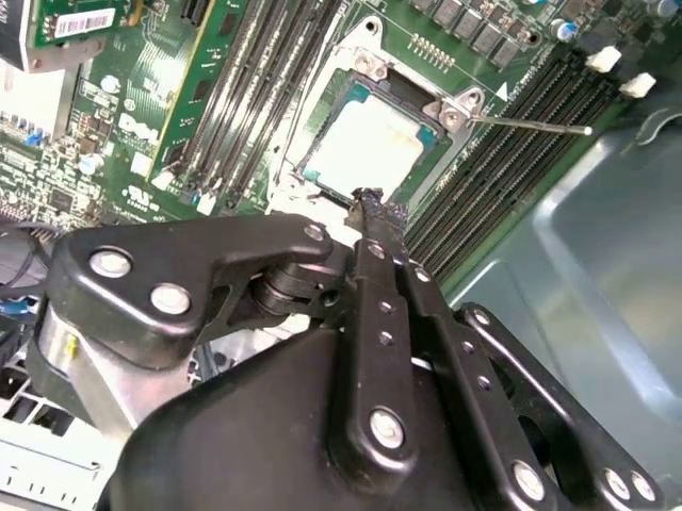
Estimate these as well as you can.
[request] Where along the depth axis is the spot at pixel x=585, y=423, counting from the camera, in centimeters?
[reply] 9.5
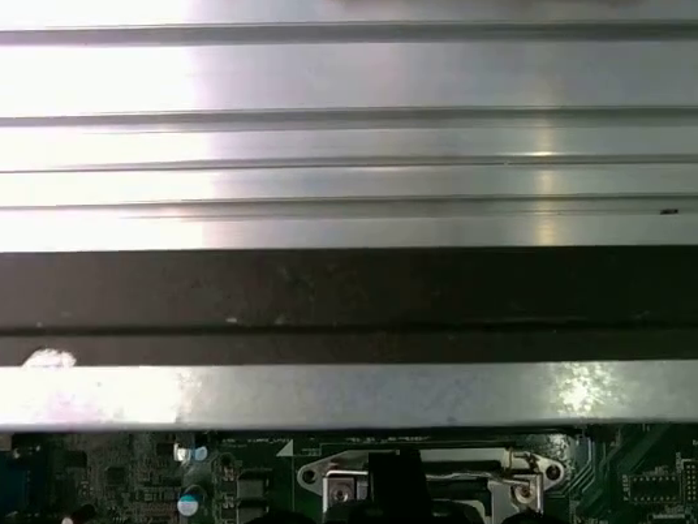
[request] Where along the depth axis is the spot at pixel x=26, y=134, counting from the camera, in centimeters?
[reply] 24.0
